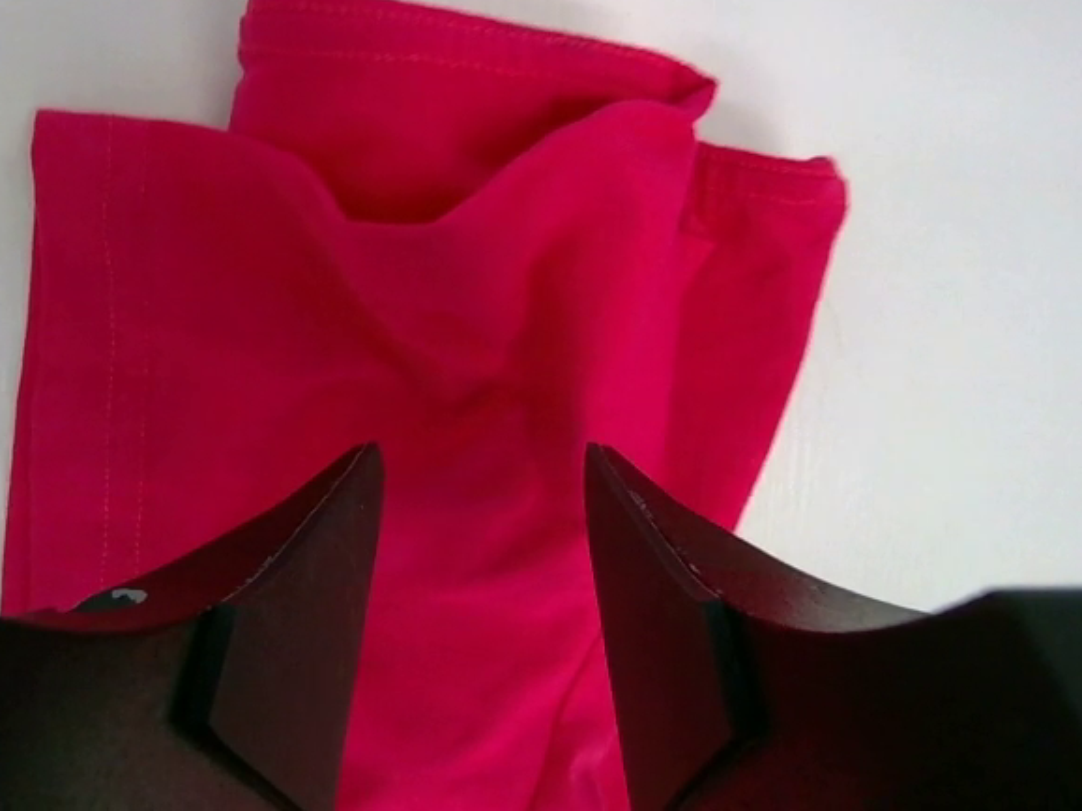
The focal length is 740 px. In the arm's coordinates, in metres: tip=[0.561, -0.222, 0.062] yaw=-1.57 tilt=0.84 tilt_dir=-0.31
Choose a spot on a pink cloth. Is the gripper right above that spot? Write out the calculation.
Pink cloth: pixel (461, 244)
Going straight down, the gripper lands at: (434, 427)
Error right in the image ~ 0.004 m
Error up in the image ~ 0.045 m
Image right, in the arm's axes = (cos(yaw), sin(yaw)) = (cos(-1.57), sin(-1.57)) = (0.001, -1.000)
Image up, in the arm's axes = (-sin(yaw), cos(yaw)) = (1.000, 0.001)
Move = error right * image right + error up * image up = 0.004 * (0.001, -1.000) + 0.045 * (1.000, 0.001) = (0.045, -0.004) m
Goal = tip + move = (0.561, -0.222) + (0.045, -0.004) = (0.606, -0.226) m
Distance to move = sqrt(0.045**2 + (-0.004)**2) = 0.045 m
Lined up (within 0.02 m)? 0.045 >= 0.02, so no
